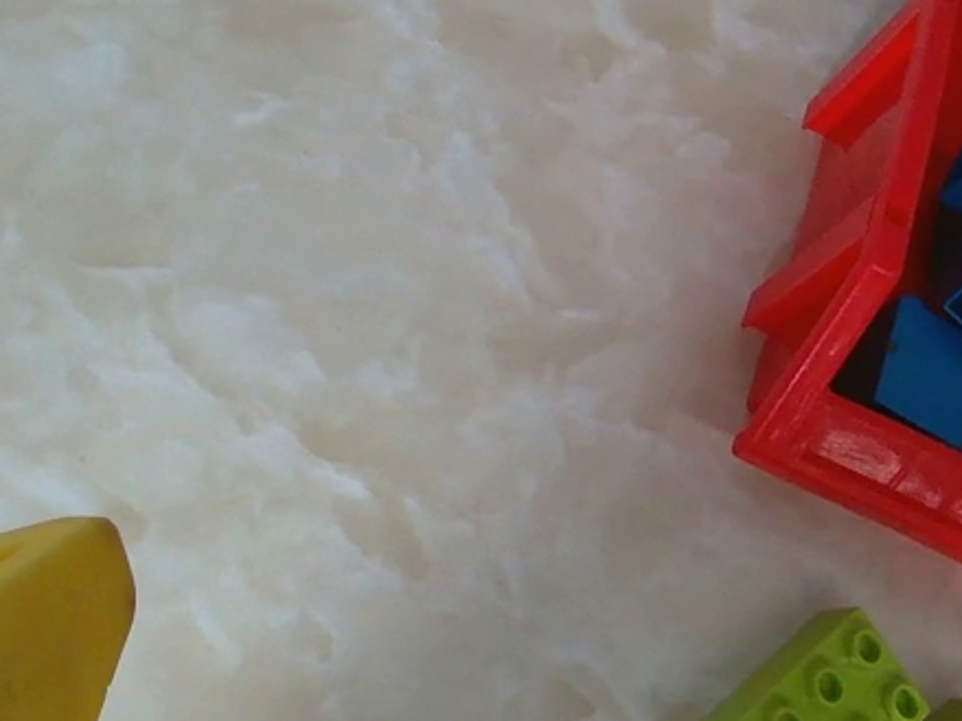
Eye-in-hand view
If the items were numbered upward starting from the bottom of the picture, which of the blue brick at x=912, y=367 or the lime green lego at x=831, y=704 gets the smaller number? the lime green lego
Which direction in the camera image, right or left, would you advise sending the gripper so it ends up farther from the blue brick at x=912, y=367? left
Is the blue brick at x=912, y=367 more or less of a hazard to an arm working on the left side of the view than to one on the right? less
